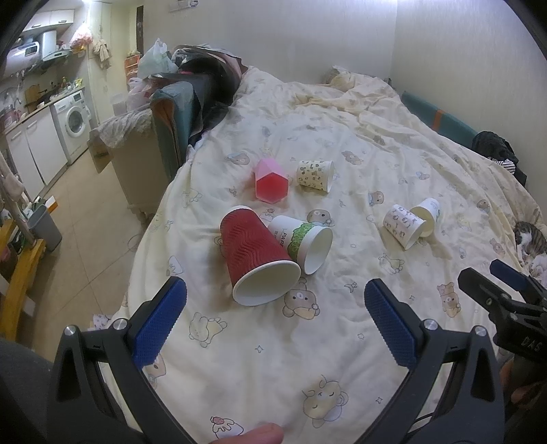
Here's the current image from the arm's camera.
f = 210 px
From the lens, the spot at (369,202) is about 0.430 m away.
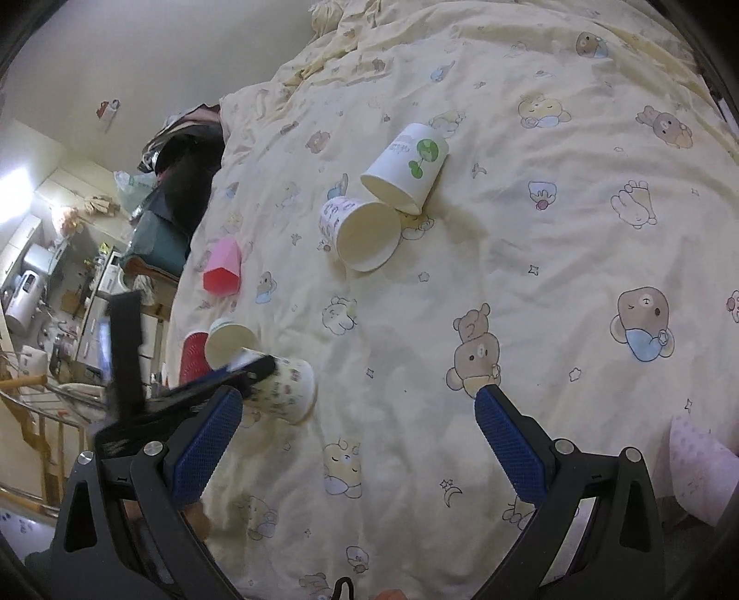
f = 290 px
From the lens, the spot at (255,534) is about 0.229 m away.
